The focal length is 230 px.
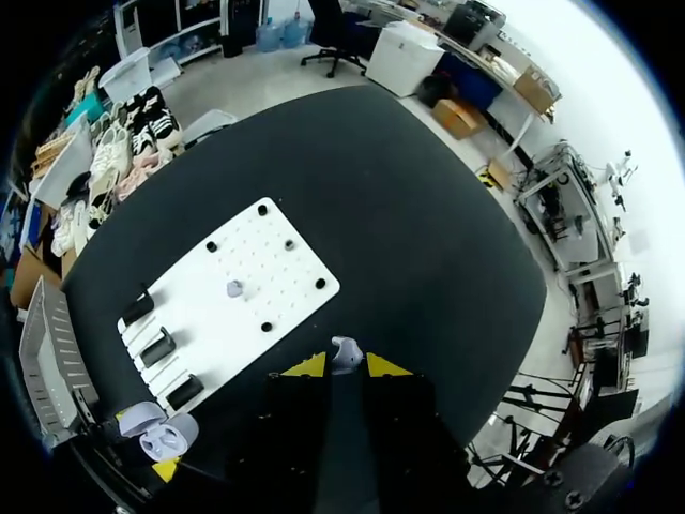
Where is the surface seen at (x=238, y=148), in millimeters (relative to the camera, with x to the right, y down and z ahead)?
(-177, -196, 299)

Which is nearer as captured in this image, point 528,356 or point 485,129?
point 528,356

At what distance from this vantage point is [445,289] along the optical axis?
1.031 ft

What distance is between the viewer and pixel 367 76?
1.58 metres

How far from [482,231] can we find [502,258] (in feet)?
0.23

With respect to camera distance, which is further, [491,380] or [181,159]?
[491,380]

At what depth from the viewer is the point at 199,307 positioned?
0.23 metres

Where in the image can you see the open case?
[164,435]

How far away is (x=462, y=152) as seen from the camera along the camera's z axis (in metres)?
1.58

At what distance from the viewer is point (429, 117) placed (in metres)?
1.62

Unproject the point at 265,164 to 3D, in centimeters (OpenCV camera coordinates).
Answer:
(-12.3, -15.9, 30.1)

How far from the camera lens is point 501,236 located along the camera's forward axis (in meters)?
0.38

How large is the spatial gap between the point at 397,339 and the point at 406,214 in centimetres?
18.4

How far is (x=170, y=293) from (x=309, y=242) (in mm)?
198

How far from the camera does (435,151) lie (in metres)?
0.39

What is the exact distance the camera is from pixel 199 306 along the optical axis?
0.23 metres

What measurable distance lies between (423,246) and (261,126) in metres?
0.34

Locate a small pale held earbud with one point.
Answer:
(345,351)
